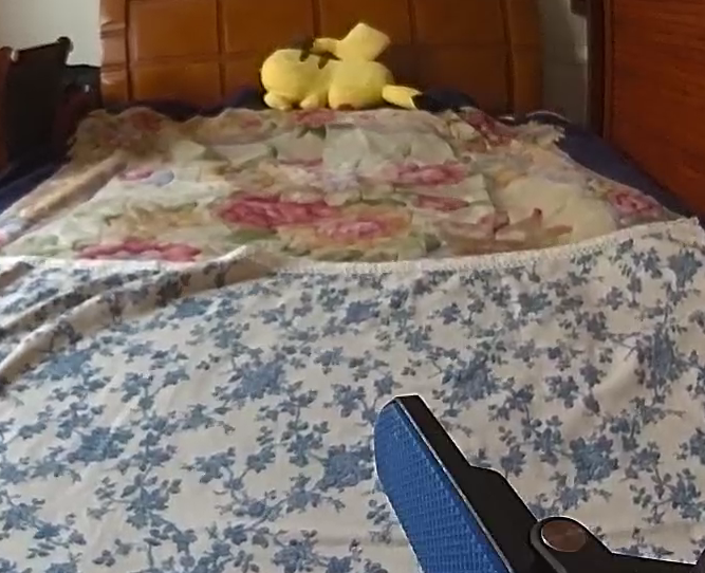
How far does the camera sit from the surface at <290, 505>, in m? 0.508
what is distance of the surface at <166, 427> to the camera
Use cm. 60.1
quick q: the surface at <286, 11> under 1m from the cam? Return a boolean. false
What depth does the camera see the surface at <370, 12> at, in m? 1.937
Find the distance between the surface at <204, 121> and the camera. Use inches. 68.4
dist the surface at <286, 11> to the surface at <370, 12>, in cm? 26.8
